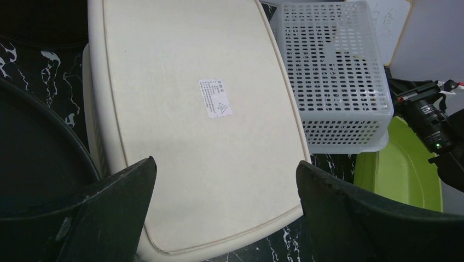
Work out how far left or right the large container at 324,33 is from the claw. Answer: 19.6 cm right, roughly.
How big is the gap between the gripper tips and the small sticker at 215,98? Answer: It's 13.7 cm.
How far does the TCP still need to travel forward to reach the level of the large container at 324,33? Answer: Estimated 38.2 cm.
